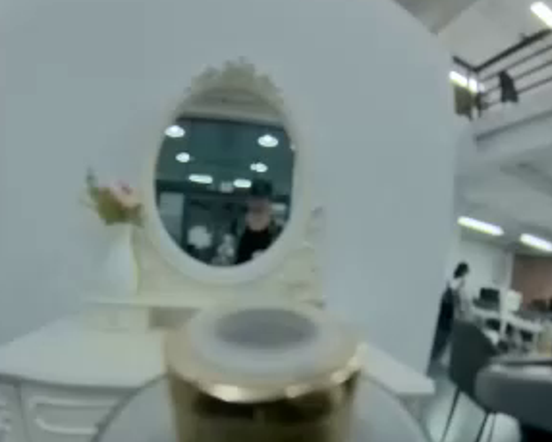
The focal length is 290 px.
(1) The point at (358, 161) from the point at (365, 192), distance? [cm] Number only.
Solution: 10.8
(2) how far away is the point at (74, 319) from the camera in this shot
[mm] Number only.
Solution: 732
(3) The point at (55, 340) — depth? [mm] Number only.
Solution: 540
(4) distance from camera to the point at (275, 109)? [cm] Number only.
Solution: 95.8
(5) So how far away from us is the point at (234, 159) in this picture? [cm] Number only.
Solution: 94.4
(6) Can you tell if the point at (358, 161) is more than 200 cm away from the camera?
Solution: no
